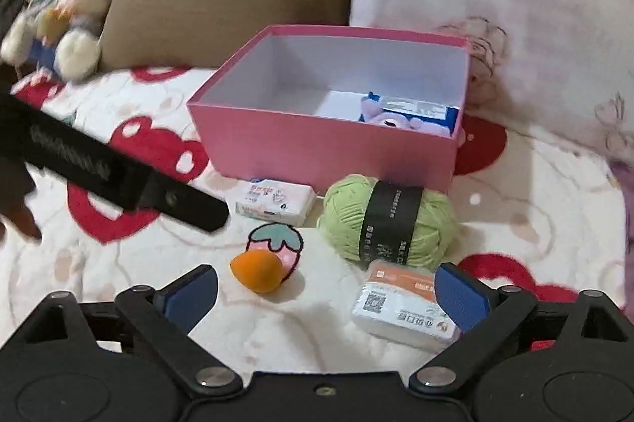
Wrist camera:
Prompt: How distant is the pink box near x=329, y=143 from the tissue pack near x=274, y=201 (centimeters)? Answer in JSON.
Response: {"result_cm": 8.9}

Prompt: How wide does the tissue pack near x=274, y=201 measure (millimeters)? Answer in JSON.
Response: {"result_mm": 45}

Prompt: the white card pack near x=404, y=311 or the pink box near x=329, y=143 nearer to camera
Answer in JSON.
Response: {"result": "white card pack"}

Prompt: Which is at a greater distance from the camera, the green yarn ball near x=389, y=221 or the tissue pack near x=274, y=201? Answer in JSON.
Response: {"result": "tissue pack"}

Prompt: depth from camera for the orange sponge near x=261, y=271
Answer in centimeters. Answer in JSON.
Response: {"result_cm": 31.1}

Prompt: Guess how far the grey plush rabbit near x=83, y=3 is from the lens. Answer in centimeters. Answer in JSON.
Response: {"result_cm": 69.9}

